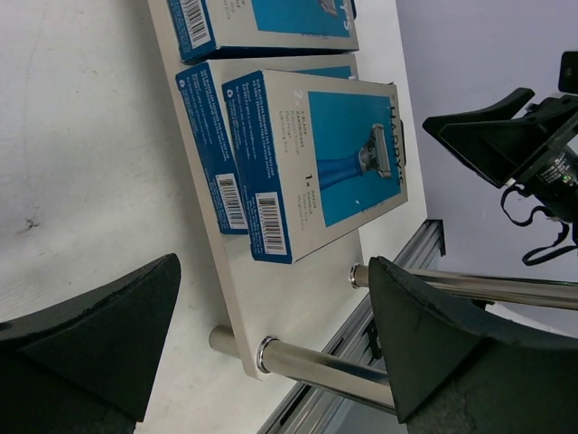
Operator: Next: depth of the surface at (207, 384) minus depth of the surface at (443, 347). No need to be exact. Spell it out.
Robot: twenty-five centimetres
Operator: Give the depth of the surface at (470, 186) relative to the camera. No need to be exact. Spell it out.
Robot: seventy-nine centimetres
Operator: From where this photo was taken, how far away is the surface at (110, 384)? No need to be exact. Spell it out.
Robot: nine centimetres
